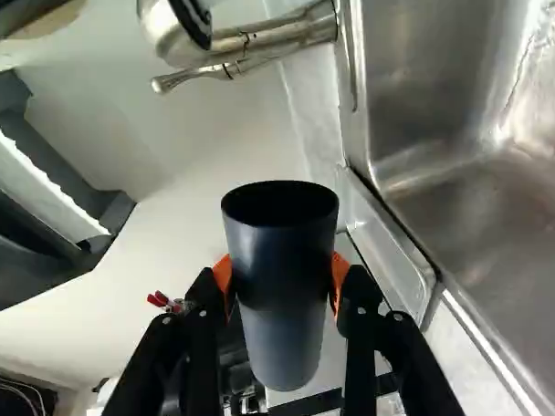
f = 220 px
(1) the camera and the spot at pixel column 517, row 381 less than 10 centimeters apart?
Solution: no
(2) How far off is the spot at pixel column 249, row 410 from whoever took this picture (cm)?
Solution: 71 centimeters
(3) How far would I have to move to get from the spot at pixel column 513, row 269 to the spot at pixel column 36, row 109 in a straight line (cm)?
Solution: 79 centimeters
(4) Which would the camera see as farther away: the spot at pixel column 456, row 252 or the spot at pixel column 293, row 172?
Solution: the spot at pixel column 293, row 172
(5) What distance separates the spot at pixel column 527, row 156 from the camera (cm)?
Solution: 30 centimeters
(6) camera to the spot at pixel column 36, row 109 distance pls
I need it in cm.
Solution: 41 centimeters
(7) Now find how far the spot at pixel column 456, row 252 is from the spot at pixel column 517, row 381. I need it in cm.
Solution: 14 centimeters
(8) Judging from the image, how far is the spot at pixel column 293, row 172 from the spot at pixel column 249, row 410 (cm)?
Solution: 81 centimeters
